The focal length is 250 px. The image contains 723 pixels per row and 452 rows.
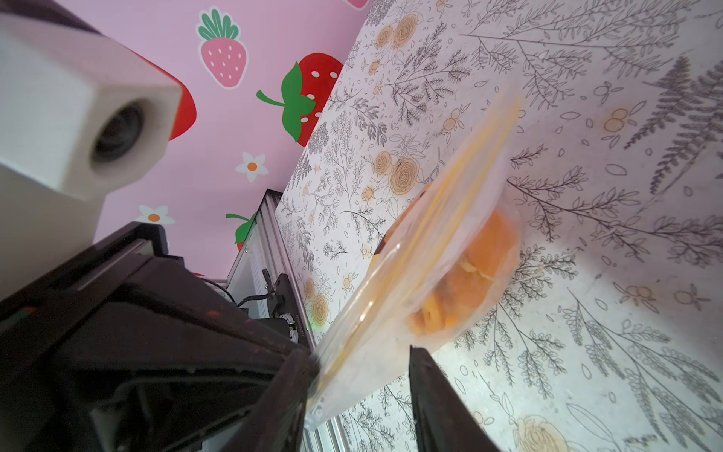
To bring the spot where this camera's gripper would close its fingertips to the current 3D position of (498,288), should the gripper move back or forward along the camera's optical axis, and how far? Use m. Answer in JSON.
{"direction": "forward", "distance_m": 0.083}

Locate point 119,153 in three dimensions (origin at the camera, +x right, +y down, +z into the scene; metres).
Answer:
(-0.066, -0.018, 0.070)

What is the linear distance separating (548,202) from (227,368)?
205mm

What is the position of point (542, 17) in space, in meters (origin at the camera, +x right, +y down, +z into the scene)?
(0.145, -0.149, 0.198)

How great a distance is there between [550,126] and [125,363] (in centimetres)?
25.3

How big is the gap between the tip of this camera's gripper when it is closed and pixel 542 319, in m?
0.14

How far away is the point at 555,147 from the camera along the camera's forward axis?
0.577 feet

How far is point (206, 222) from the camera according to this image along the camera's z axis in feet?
1.84

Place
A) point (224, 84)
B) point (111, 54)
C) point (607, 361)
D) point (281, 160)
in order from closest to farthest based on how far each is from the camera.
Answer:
point (111, 54) < point (607, 361) < point (224, 84) < point (281, 160)

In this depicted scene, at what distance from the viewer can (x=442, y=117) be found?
25.2 cm

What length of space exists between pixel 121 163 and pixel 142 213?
548mm

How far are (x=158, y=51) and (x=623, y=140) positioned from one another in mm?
534

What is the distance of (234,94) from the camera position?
0.44m

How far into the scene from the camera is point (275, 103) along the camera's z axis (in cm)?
47.9

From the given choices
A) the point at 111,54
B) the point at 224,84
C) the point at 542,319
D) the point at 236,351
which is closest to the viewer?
the point at 111,54

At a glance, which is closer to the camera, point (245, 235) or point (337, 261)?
point (337, 261)

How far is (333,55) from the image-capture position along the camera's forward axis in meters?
0.47

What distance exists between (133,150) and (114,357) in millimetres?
57

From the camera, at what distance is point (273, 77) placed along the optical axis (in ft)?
1.48

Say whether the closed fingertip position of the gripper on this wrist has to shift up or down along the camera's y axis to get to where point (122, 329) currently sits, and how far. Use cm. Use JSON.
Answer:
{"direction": "up", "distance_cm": 1.9}

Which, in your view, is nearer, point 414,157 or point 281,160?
point 414,157

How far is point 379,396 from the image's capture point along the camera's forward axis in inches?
9.79

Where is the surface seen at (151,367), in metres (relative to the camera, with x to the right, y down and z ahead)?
(-0.064, 0.042, 0.078)

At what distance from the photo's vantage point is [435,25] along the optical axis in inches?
11.06

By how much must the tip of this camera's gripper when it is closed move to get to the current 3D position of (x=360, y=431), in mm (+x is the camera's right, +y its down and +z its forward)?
(3, 150, 164)

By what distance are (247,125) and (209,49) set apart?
11.9cm

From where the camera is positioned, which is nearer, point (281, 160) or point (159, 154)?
point (159, 154)
